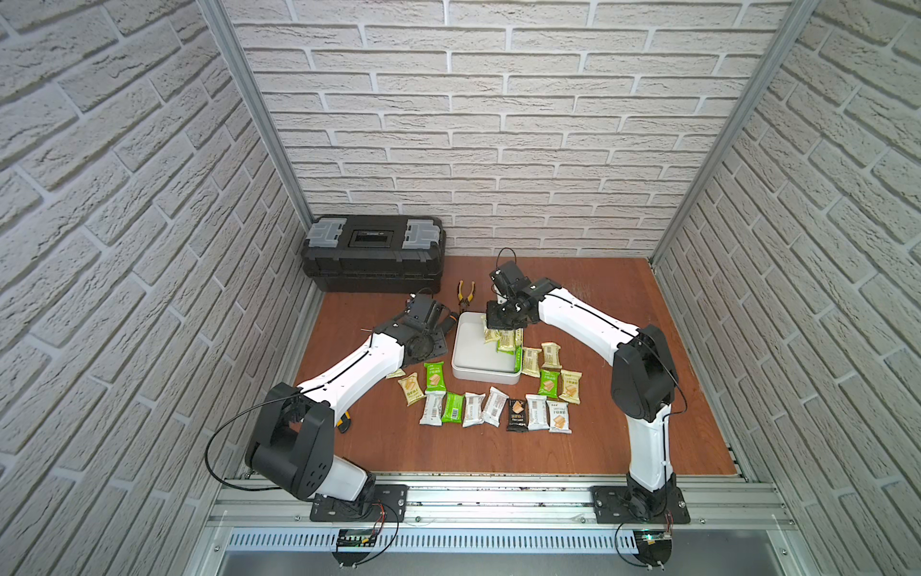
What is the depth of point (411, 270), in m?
1.025
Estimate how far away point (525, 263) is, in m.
1.223
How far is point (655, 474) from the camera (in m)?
0.623
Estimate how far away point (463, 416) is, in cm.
86.9
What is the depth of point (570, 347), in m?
1.007
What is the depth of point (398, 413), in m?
0.890
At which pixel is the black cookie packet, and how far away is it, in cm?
(517, 410), 87.5 cm
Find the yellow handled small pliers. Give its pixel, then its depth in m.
(463, 306), 1.092 m
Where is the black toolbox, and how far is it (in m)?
(389, 254), 1.007 m
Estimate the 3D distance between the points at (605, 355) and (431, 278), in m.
0.594
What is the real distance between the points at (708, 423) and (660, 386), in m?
0.485
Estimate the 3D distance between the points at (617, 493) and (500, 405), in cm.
31.7
